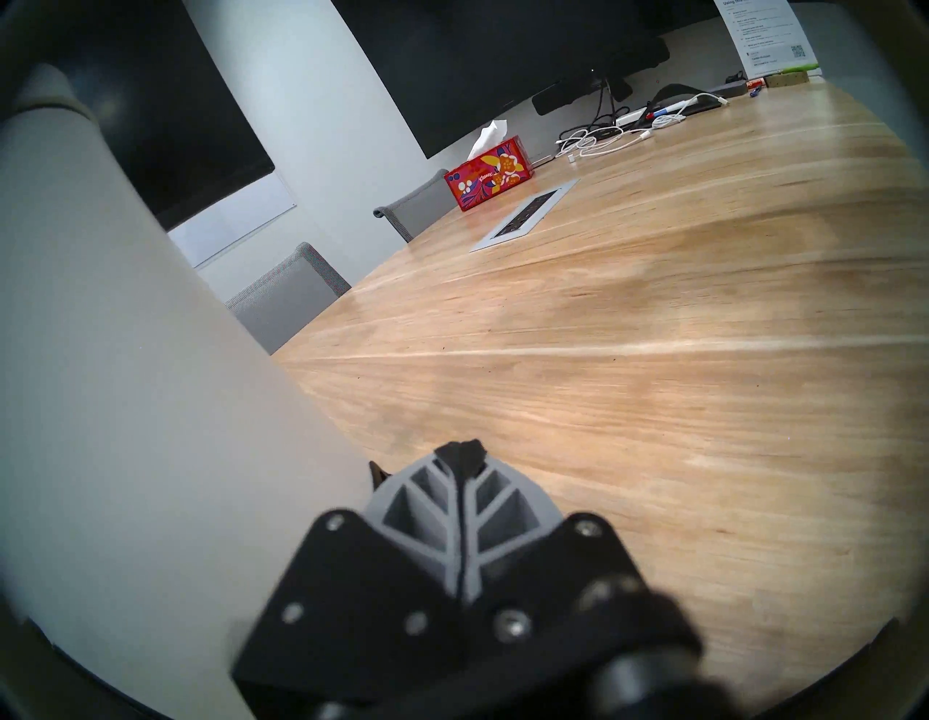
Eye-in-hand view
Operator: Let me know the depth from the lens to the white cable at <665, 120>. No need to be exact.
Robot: 680 millimetres
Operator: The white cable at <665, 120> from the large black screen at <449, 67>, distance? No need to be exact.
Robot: 900 millimetres
